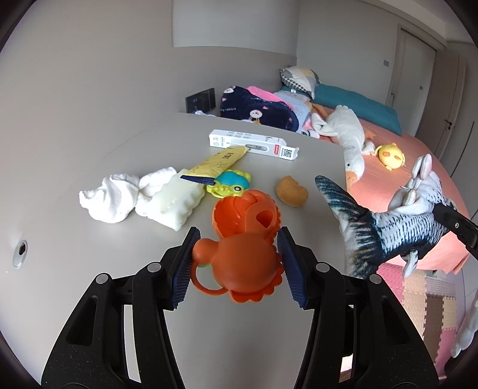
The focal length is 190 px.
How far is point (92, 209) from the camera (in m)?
0.173
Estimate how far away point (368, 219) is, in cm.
10.5
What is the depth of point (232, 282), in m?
0.084
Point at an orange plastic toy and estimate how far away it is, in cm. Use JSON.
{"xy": [244, 261], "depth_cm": 8.8}
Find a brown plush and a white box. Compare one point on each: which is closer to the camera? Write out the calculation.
Brown plush: pixel (291, 193), depth ~ 23.2 cm
White box: pixel (271, 146), depth ~ 32.7 cm
Depths: 23.2 < 32.7
Closer: brown plush
